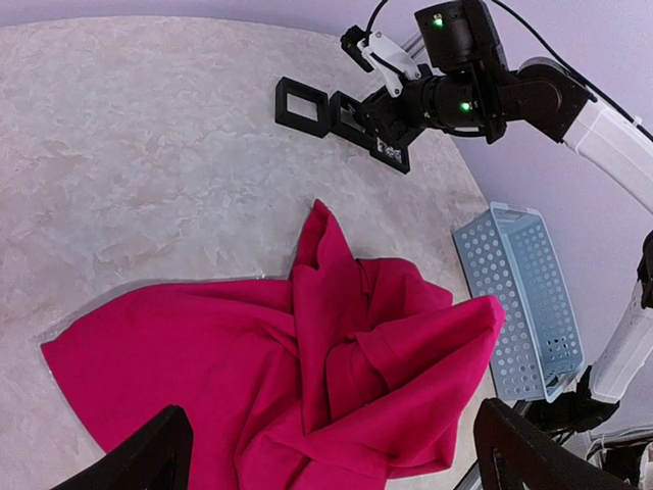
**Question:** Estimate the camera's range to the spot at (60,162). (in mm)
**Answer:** 252 millimeters.

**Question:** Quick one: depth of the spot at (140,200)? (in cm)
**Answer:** 28.6 centimeters.

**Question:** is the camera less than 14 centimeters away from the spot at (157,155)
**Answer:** No.

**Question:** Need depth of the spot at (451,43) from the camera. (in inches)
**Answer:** 10.6 inches.

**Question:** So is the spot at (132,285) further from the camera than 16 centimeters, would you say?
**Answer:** Yes.

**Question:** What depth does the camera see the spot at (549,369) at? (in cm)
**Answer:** 51.8 centimeters.

